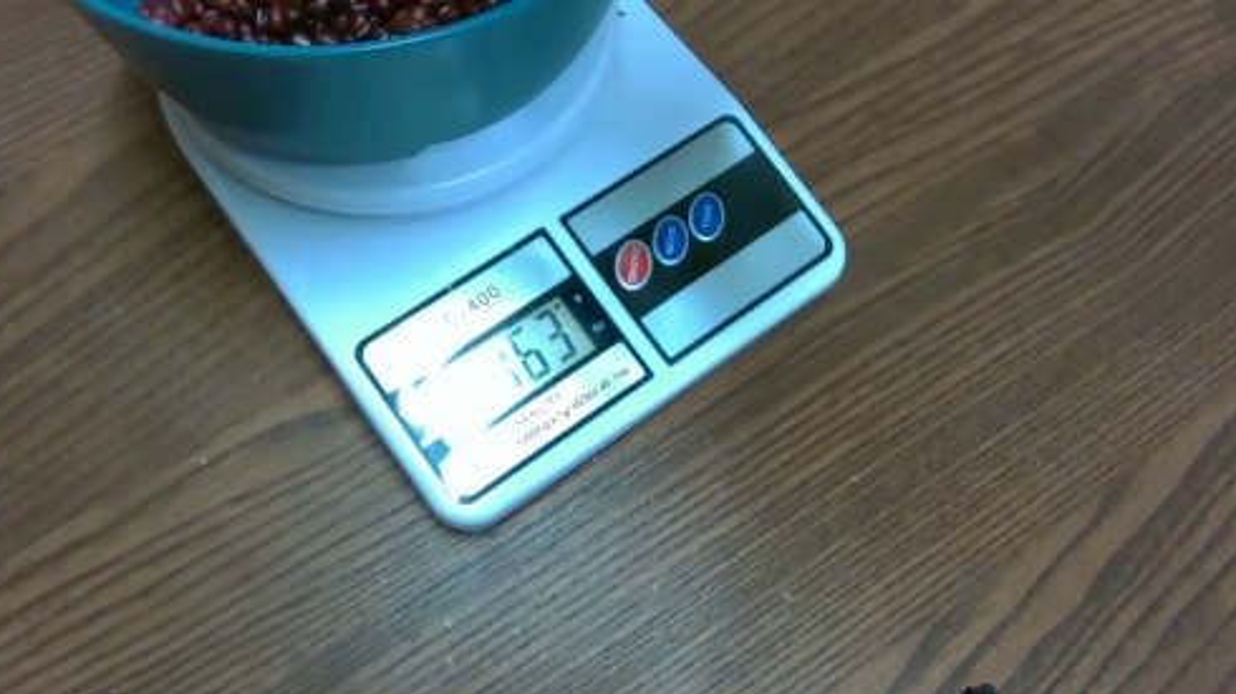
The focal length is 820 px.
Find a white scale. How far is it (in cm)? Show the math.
Position in the image: (528, 276)
Edges: (309, 326), (692, 56)
Span in the image = sqrt((692 - 309)^2 + (326 - 56)^2) = 469 px
Real span: about 15.0 cm
Depth = focal length * real span / span in the image = 820 * 15.0 / 469 = 26.2 cm
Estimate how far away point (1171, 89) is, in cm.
29.6
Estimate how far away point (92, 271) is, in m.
0.259
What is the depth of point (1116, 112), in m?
0.292
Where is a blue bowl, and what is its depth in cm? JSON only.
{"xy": [346, 102], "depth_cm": 18.3}
